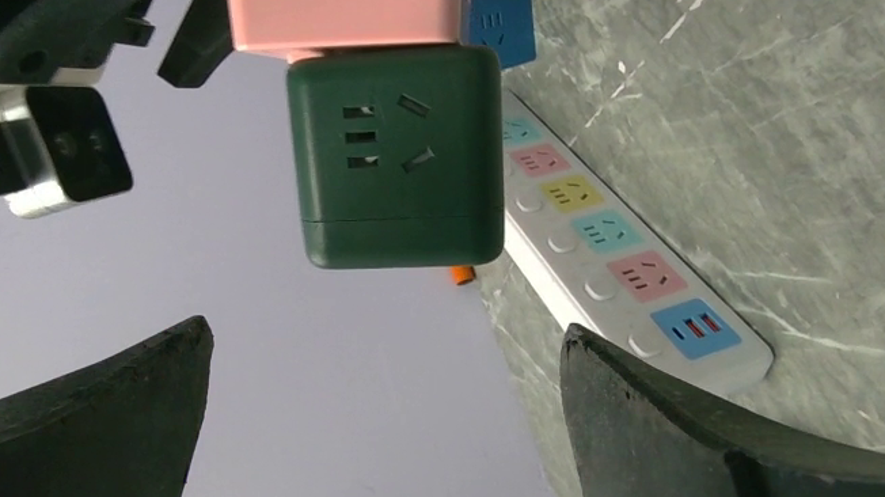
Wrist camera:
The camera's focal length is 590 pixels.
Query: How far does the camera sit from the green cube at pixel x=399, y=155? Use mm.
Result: Looks like 153 mm.
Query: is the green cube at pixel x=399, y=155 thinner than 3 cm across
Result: nope
